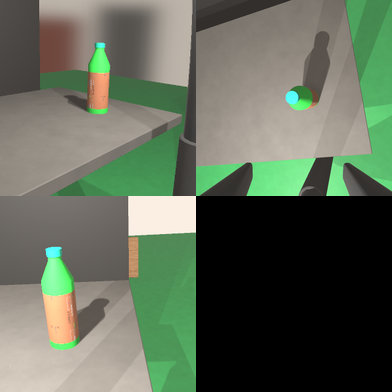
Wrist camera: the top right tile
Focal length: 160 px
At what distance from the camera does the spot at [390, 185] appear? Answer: Seen from the camera, the spot at [390, 185] lies at a depth of 110.3cm.
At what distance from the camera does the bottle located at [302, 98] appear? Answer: Seen from the camera, the bottle located at [302, 98] lies at a depth of 39.4cm.
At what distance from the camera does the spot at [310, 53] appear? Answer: Seen from the camera, the spot at [310, 53] lies at a depth of 57.1cm.
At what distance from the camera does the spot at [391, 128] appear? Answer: Seen from the camera, the spot at [391, 128] lies at a depth of 110.6cm.
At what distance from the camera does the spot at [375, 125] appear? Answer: Seen from the camera, the spot at [375, 125] lies at a depth of 113.6cm.
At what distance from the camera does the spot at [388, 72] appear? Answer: Seen from the camera, the spot at [388, 72] lies at a depth of 111.8cm.
